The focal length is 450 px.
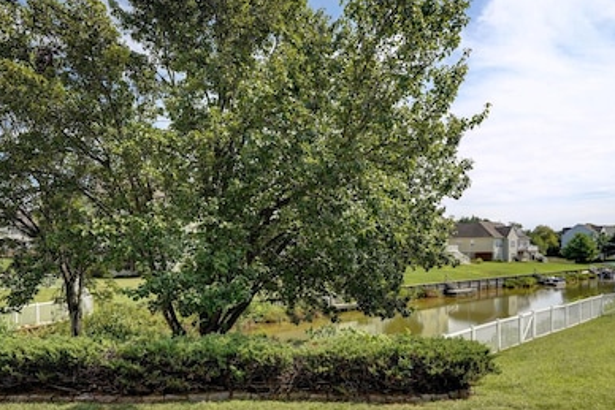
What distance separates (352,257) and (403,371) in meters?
1.91

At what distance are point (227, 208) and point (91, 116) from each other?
3.33 metres

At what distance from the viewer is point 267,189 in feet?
26.0

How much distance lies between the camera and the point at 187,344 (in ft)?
20.8

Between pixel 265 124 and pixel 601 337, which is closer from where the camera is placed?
pixel 265 124

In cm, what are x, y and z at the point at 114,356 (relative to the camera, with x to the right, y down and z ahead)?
(-271, 216, 618)

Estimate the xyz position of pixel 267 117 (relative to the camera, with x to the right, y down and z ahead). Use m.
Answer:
(-0.66, -1.42, 7.76)

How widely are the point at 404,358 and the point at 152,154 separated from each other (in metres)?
5.44

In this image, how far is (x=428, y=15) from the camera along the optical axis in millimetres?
7623

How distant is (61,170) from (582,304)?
50.7 ft

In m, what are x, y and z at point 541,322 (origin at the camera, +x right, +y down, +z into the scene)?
(6.68, 3.36, 12.30)

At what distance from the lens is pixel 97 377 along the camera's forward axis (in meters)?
6.14

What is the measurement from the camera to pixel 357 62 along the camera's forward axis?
782 centimetres

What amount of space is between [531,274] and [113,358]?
46640 millimetres

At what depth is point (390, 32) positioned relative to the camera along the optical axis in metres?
7.63

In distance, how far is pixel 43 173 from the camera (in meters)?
9.78

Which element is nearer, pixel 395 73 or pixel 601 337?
pixel 395 73

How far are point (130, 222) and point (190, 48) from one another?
3.96 meters

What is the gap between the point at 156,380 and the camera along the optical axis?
5995mm

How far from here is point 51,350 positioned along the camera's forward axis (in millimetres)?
6128

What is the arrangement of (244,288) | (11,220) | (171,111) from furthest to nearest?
(11,220) → (171,111) → (244,288)

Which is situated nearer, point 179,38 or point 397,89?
point 397,89

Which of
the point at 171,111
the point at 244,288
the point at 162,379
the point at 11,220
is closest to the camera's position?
the point at 162,379
